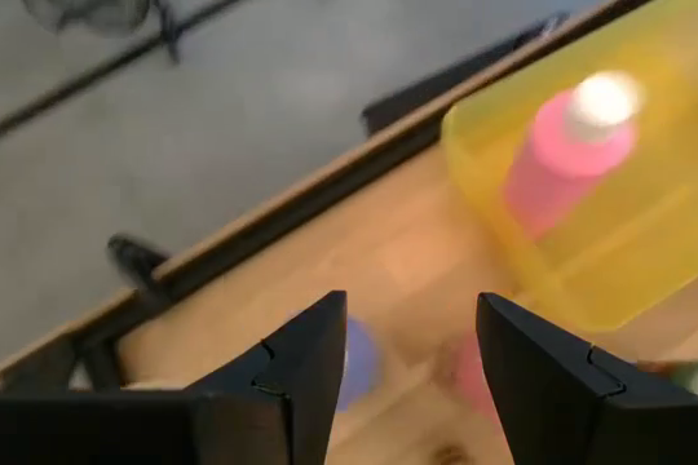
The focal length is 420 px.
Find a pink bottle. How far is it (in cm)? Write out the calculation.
Position in the image: (582, 133)
Edges: (536, 113), (601, 178)
Span in pixels = √((601 - 536)² + (178 - 113)²) = 92 px
Physical span ≈ 4.7 cm
Depth = focal length · physical span / span in pixels = 420 · 4.7 / 92 = 21.5 cm
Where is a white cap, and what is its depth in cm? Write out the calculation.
Position in the image: (605, 103)
Edges: (582, 82), (617, 126)
Span in pixels = √((617 - 582)² + (126 - 82)²) = 56 px
Physical span ≈ 2.7 cm
Depth = focal length · physical span / span in pixels = 420 · 2.7 / 56 = 20.2 cm
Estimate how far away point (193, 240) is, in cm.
125.5
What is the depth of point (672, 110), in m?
0.372
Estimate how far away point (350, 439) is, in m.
0.306
